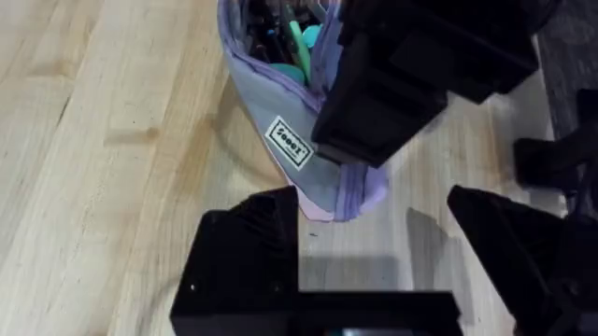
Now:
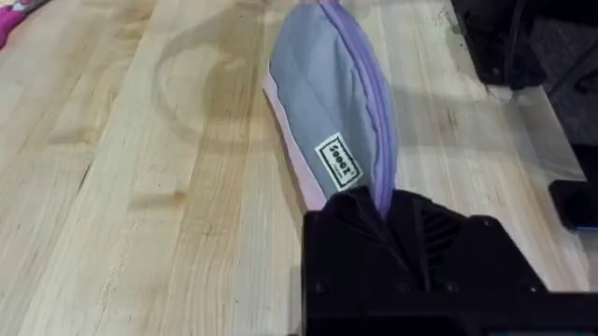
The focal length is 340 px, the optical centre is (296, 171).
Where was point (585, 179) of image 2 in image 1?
[552, 139]
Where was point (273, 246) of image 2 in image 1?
[236, 186]
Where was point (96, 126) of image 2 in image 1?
[74, 58]
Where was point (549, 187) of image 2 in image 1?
[514, 143]
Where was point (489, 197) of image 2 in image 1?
[450, 151]
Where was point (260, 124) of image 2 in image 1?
hidden
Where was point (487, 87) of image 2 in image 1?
hidden
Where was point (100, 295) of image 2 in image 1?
[80, 219]
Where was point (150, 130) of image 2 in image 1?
[126, 65]
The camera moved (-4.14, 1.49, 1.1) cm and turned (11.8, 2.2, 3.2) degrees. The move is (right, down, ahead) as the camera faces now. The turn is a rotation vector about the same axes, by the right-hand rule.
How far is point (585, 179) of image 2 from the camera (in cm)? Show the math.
Match in image 1: (552, 139)
Lens distortion: small
With the camera's turn undone = (552, 139) rotated by (-11.8, -2.2, -3.2) degrees = (531, 196)
Parallax in x = 531 - 585 = -54 px
Pixels from centre = 531 - 296 = 235 px
Depth = (focal length * move right - pixels from centre * move ahead) / parallax = (340 * (-4.14) - 235 * 1.1) / (-54) = (-1407.6 - 258.5) / (-54) = -1666.1 / (-54) = 30.9 cm
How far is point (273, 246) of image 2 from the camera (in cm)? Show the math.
Match in image 1: (236, 186)
Lens distortion: small
With the camera's turn undone = (236, 186) rotated by (-11.8, -2.2, -3.2) degrees = (223, 262)
Parallax in x = 223 - 273 = -50 px
Pixels from centre = 223 - 296 = -73 px
Depth = (focal length * move right - pixels from centre * move ahead) / parallax = (340 * (-4.14) - (-73) * 1.1) / (-50) = (-1407.6 - (-80.3)) / (-50) = -1327.3 / (-50) = 26.5 cm
